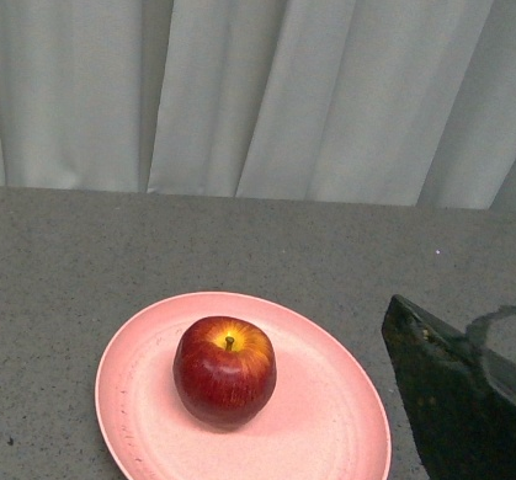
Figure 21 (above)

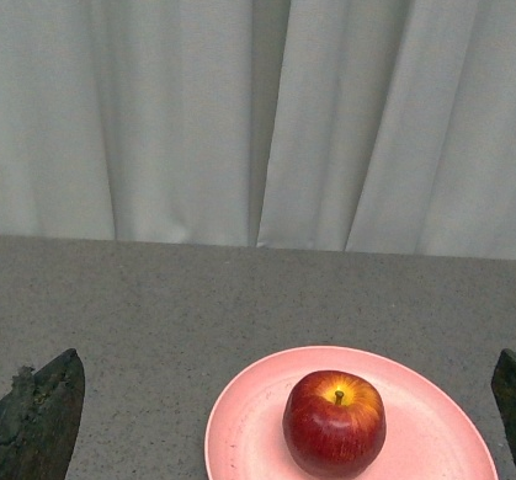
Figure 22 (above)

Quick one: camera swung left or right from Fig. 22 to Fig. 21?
Right

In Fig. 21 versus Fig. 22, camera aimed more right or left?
Right

